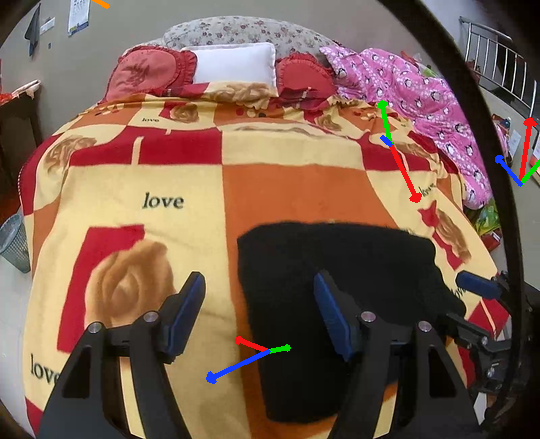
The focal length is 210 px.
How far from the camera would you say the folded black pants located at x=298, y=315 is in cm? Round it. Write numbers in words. twelve centimetres
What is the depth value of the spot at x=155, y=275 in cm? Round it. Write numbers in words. seventeen centimetres
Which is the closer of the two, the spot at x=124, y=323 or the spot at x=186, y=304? the spot at x=186, y=304
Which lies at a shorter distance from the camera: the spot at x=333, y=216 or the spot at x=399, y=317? the spot at x=399, y=317
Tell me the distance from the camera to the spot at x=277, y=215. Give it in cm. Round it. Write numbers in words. twenty-five centimetres
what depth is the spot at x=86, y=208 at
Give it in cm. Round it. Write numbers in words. twenty-one centimetres
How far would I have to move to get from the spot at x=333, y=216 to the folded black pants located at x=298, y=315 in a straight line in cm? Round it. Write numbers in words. seventeen centimetres
